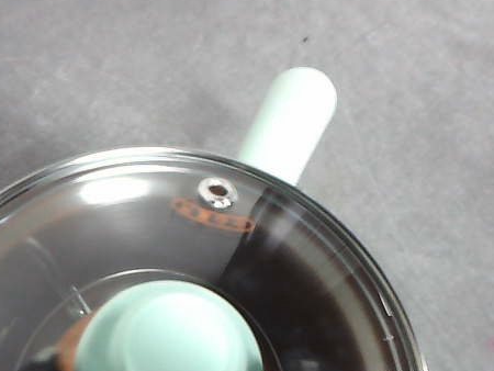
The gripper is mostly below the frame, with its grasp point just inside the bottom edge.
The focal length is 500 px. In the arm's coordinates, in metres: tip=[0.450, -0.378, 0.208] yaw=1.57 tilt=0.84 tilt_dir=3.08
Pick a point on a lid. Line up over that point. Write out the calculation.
Lid: at (144, 313)
Where the gripper would land: (179, 367)
Offset right in the image ~ -0.009 m
Offset up in the image ~ 0.008 m
Image right, in the arm's axes = (cos(yaw), sin(yaw)) = (cos(1.57), sin(1.57)) = (0.001, 1.000)
Image up, in the arm's axes = (-sin(yaw), cos(yaw)) = (-1.000, 0.001)
Move = offset right * image right + offset up * image up = -0.009 * (0.001, 1.000) + 0.008 * (-1.000, 0.001) = (-0.008, -0.009) m
Target = tip + move = (0.450, -0.378) + (-0.008, -0.009) = (0.442, -0.387) m
Length of the move = sqrt((-0.008)**2 + (-0.009)**2) = 0.012 m
Lined up to begin with (within 0.02 m)? 0.012 < 0.02, so yes
